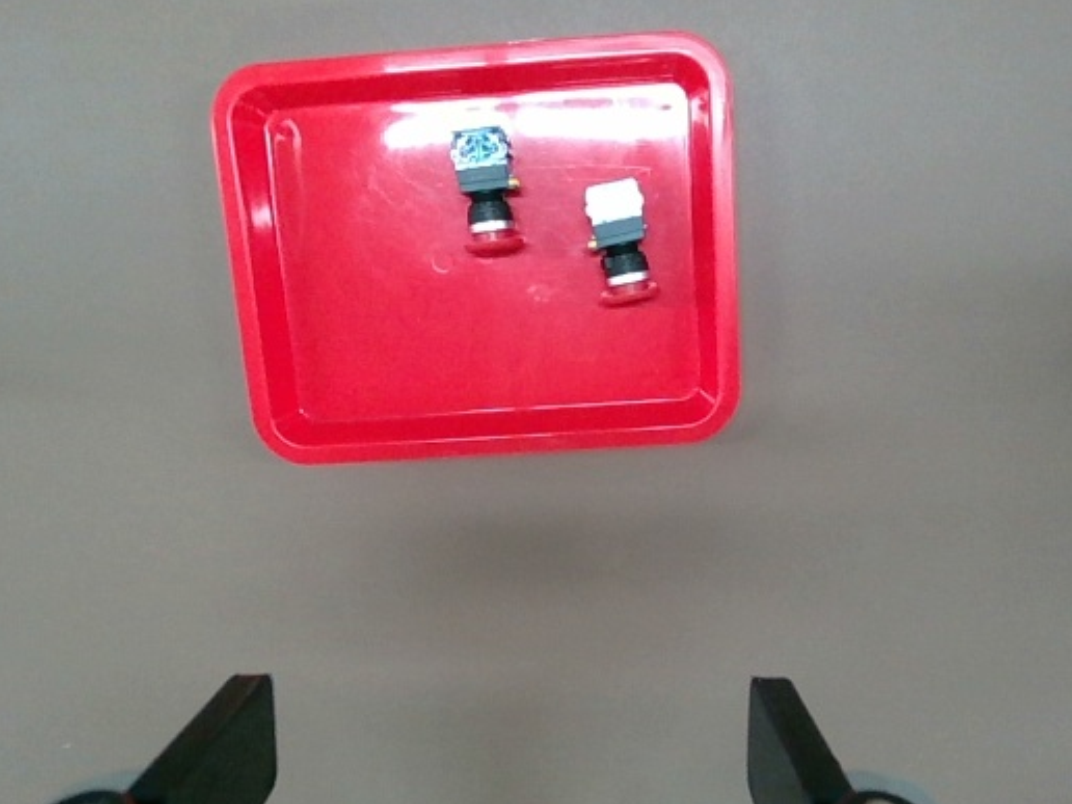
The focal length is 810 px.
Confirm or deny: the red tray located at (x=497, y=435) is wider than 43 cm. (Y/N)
N
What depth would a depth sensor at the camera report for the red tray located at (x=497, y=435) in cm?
approx. 55.0 cm
